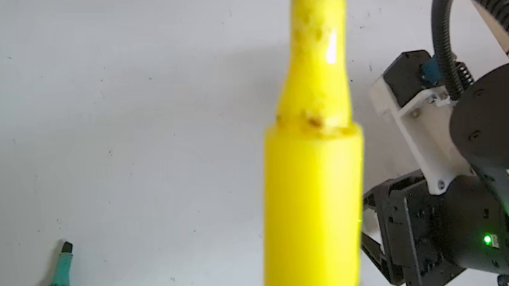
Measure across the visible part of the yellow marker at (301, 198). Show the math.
True size ≈ 1.4 cm
Edge pixels: (265, 198), (360, 200)
Apparent size = √((360 − 265)² + (200 − 198)²) = 95 px
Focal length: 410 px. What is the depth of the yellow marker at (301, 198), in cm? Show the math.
Depth = focal length × true size ÷ apparent size = 410 × 1.4 ÷ 95 = 6.0 cm
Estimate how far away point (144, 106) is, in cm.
33.6
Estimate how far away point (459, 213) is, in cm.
25.7
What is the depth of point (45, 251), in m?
0.262
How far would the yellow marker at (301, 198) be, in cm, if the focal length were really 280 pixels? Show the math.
Depth = focal length × true size ÷ apparent size = 280 × 1.4 ÷ 95 = 4.1 cm
